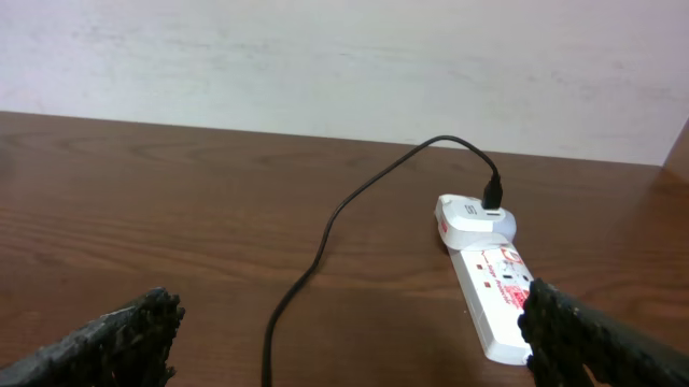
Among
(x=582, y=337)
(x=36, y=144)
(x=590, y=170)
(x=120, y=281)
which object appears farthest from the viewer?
(x=590, y=170)

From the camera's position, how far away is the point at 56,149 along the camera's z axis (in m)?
0.514

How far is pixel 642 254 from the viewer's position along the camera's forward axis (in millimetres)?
396

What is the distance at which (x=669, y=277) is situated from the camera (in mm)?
364

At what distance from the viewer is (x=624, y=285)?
0.350 meters

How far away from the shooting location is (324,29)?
52.9 cm

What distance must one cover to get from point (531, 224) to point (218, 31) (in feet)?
1.721

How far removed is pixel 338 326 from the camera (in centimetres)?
28.4

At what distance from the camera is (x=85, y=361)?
0.066 meters

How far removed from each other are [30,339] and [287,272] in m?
0.198

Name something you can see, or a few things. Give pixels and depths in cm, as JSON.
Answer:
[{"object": "socket", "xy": [495, 289], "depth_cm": 29.1}, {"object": "pale wall", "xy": [345, 65], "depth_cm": 55.4}]

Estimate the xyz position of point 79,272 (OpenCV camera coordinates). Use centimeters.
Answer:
(-23.8, 7.3, 31.4)

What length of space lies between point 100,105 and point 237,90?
24.7 centimetres

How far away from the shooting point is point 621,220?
0.454 metres

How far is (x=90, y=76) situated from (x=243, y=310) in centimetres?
52.8

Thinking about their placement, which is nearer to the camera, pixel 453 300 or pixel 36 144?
pixel 453 300

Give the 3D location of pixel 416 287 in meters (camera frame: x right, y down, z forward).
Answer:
(0.070, 0.089, 0.326)

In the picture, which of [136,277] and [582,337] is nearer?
[582,337]
